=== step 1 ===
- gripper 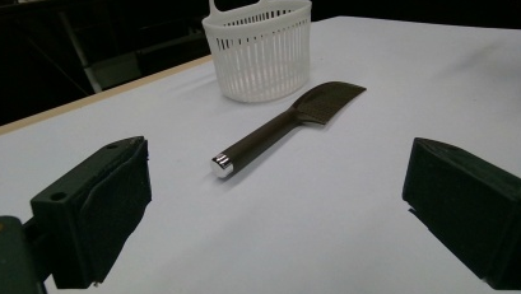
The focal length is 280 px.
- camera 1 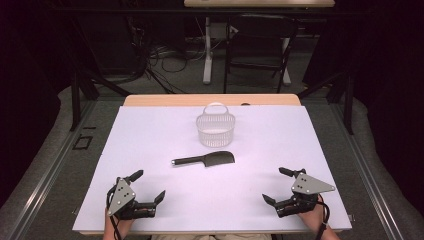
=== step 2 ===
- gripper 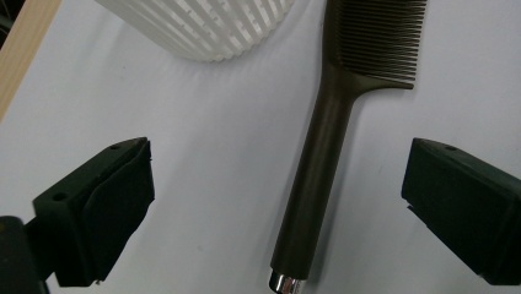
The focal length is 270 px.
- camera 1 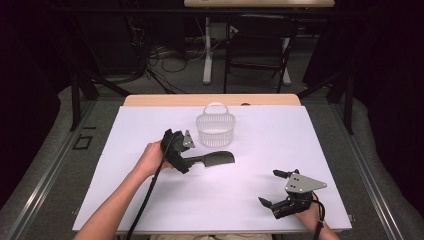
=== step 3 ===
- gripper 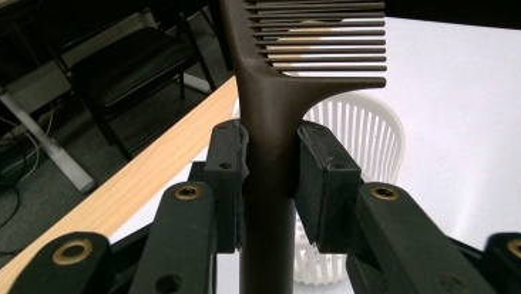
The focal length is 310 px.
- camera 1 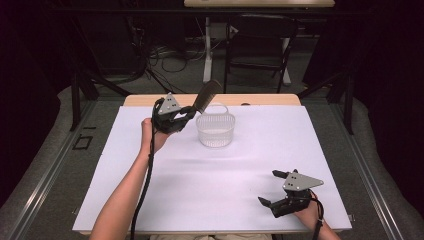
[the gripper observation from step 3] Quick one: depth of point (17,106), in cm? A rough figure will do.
121
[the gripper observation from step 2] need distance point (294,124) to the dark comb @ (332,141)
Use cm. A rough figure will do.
3
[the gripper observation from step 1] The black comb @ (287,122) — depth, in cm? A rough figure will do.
27
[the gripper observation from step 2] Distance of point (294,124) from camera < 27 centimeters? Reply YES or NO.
YES
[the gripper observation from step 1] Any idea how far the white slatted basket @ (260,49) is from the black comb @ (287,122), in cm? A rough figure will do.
9
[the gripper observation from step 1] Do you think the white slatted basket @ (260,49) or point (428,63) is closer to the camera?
white slatted basket @ (260,49)
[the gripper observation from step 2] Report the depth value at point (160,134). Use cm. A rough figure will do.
18
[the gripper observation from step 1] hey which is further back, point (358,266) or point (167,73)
point (167,73)
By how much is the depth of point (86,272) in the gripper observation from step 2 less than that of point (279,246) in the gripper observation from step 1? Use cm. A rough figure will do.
11
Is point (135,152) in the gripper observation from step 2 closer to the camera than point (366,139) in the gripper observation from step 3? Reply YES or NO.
YES
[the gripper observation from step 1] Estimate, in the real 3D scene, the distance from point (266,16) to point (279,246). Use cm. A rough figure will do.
32
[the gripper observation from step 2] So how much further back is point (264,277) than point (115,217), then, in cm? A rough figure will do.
7
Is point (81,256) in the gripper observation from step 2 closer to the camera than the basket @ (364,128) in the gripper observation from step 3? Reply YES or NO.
YES
